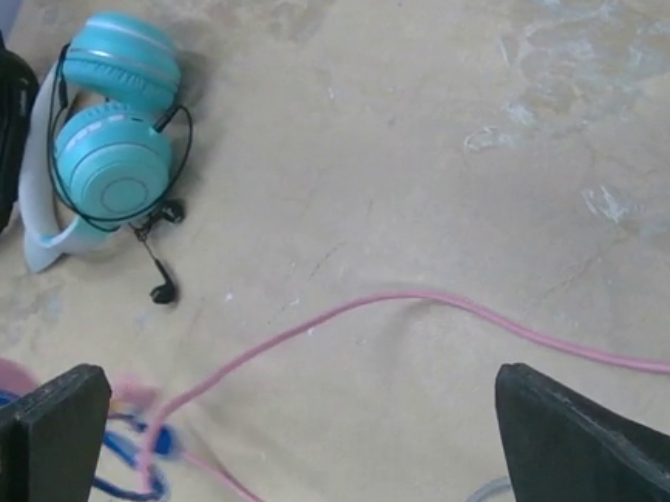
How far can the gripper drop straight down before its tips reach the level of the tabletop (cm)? 22.4 centimeters
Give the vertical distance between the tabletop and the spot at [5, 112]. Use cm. 4.8 centimeters
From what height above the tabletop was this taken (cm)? 34.9 centimeters
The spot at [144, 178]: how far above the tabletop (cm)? 3.9 centimeters
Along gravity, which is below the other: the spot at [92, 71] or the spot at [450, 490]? The spot at [450, 490]
